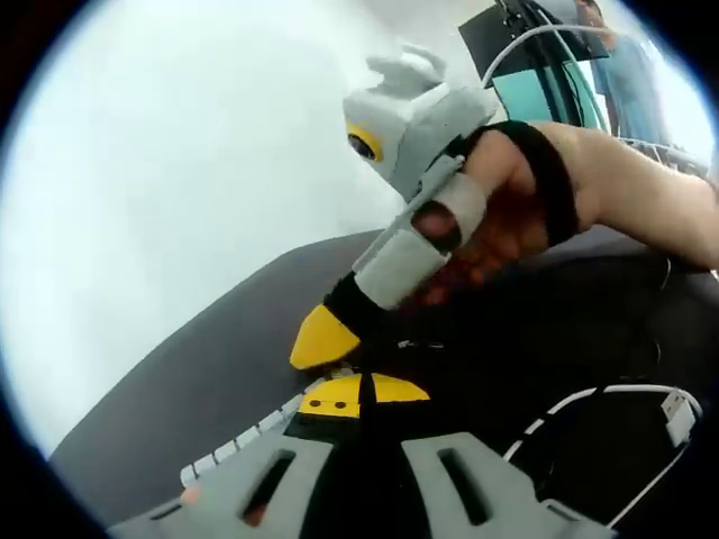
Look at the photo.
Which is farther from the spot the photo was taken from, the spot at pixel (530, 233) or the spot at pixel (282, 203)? The spot at pixel (282, 203).
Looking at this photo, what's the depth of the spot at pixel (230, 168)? 39.8 centimetres.
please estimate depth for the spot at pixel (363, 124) 11.1 centimetres.
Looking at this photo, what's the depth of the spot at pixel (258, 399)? 12.5 centimetres.
